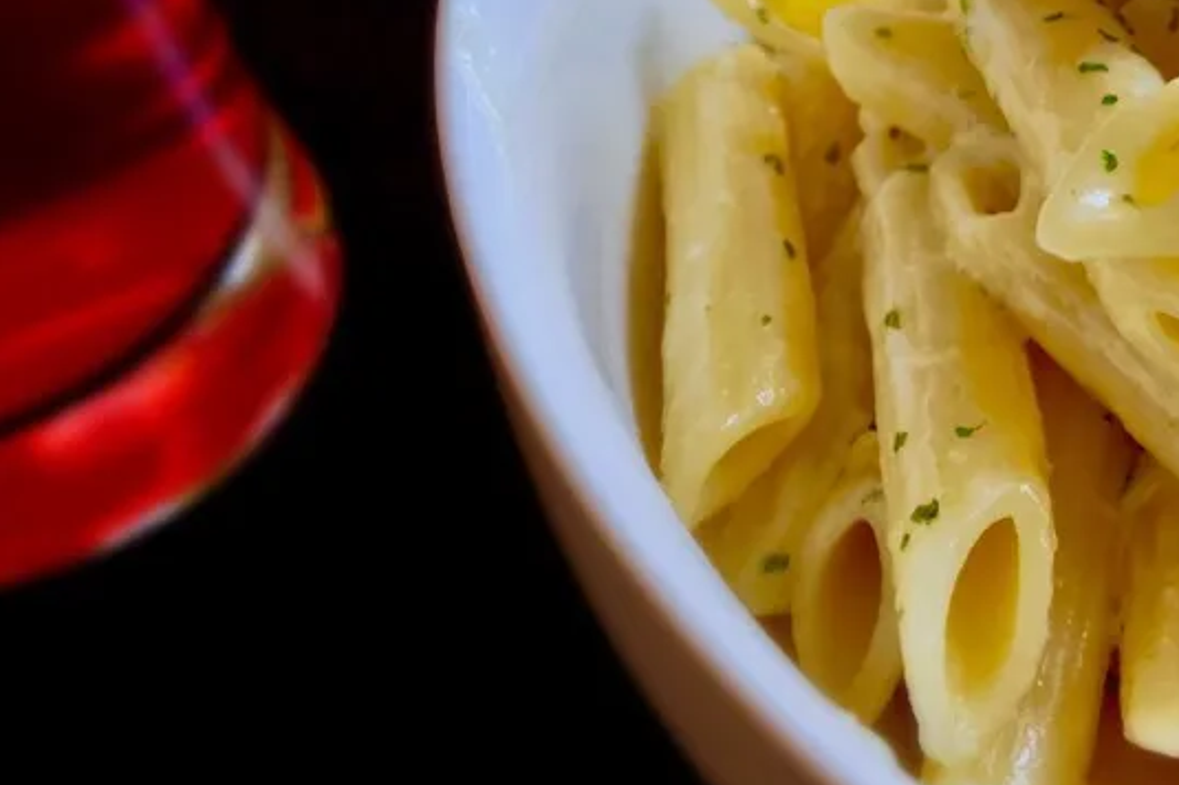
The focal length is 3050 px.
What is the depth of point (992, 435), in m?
0.222
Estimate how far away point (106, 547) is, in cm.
26.6
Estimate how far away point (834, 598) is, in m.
0.233
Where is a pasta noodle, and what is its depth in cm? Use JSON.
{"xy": [957, 479], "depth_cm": 21.9}
